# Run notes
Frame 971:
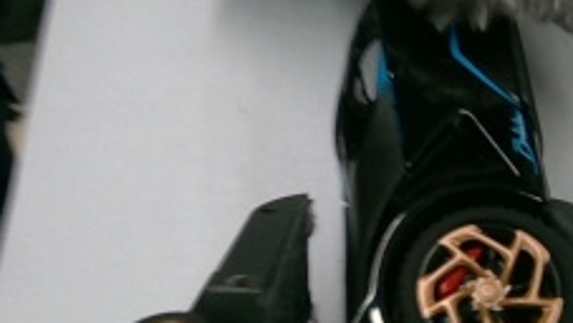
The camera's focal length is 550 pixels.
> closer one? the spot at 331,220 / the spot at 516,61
The spot at 516,61 is the nearer one.
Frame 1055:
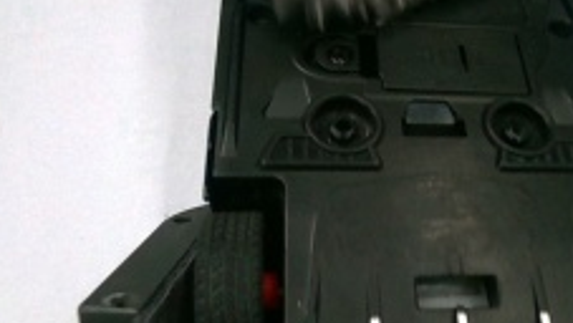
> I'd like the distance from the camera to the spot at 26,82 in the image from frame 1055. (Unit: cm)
That's 14.5 cm.
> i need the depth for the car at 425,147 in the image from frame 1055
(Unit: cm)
That's 7.5 cm.
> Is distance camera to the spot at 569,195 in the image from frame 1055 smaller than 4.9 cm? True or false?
false
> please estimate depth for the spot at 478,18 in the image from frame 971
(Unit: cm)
The spot at 478,18 in the image from frame 971 sits about 10.7 cm away.
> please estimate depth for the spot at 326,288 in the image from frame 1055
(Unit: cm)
I'd say 6.4 cm.
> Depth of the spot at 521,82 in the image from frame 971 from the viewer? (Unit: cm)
The spot at 521,82 in the image from frame 971 sits about 10.4 cm away.
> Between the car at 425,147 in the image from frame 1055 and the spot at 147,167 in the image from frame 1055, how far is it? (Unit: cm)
I get 7.2 cm.
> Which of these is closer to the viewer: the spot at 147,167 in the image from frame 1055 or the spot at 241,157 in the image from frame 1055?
It's the spot at 241,157 in the image from frame 1055.
